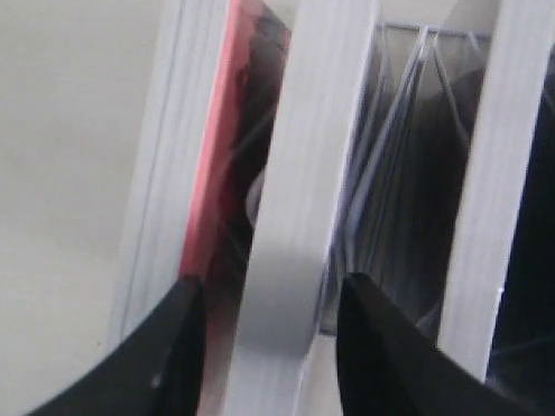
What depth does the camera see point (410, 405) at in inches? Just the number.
2.8
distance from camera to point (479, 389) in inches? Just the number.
3.0
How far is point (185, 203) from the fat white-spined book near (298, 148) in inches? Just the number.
1.1
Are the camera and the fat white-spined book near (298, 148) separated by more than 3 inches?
Yes
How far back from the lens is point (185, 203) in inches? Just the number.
4.9
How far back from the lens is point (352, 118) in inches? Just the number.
4.6
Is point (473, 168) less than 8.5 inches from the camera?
Yes
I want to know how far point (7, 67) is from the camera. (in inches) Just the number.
15.1
